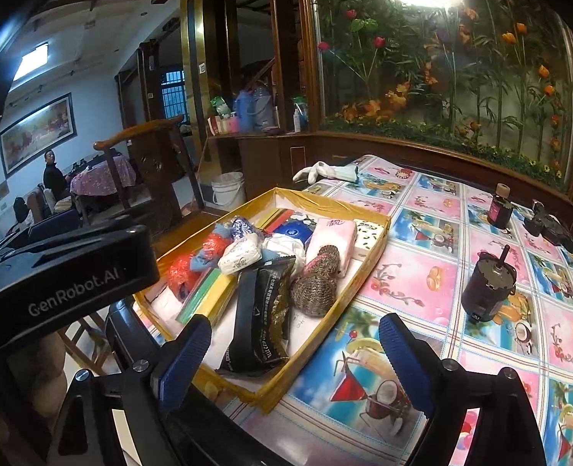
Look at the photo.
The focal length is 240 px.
* **brown knitted pouch pixel:** (316, 284)
